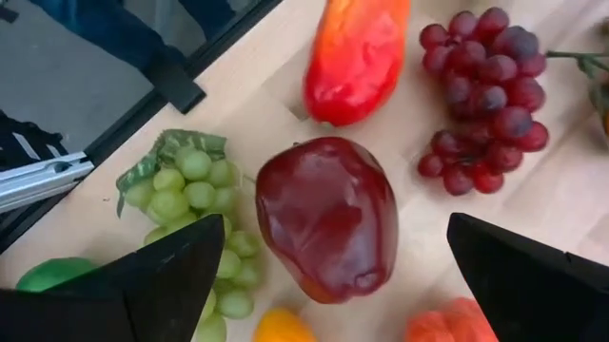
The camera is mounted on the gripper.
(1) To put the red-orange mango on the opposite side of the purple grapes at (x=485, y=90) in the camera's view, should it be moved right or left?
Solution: right
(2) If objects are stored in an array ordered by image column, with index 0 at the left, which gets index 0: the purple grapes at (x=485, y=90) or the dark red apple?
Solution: the dark red apple
